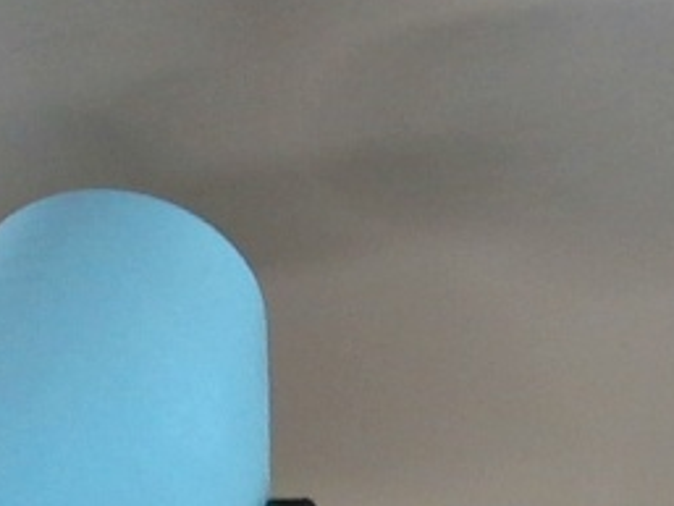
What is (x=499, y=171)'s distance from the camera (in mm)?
268

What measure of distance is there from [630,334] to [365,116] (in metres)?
0.100

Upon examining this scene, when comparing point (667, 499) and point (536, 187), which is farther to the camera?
point (667, 499)

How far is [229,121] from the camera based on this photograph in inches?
10.54

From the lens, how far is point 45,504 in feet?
0.396

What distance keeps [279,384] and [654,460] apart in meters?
0.117

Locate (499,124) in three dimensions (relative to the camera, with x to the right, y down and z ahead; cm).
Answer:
(4.2, -3.3, 26.0)

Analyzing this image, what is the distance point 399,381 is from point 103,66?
0.416ft

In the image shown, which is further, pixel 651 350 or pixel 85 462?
pixel 651 350

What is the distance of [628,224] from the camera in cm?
27.2

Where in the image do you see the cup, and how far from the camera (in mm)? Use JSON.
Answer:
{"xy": [48, 436], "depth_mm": 129}

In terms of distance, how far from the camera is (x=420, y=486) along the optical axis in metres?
0.330

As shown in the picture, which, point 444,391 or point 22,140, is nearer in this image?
point 22,140

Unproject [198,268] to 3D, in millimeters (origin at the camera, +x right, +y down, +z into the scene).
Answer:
(-24, 2, 174)

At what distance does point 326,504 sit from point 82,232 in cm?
19.3

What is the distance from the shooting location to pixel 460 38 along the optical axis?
9.81 inches

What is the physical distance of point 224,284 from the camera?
0.178m

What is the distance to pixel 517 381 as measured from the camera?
304mm
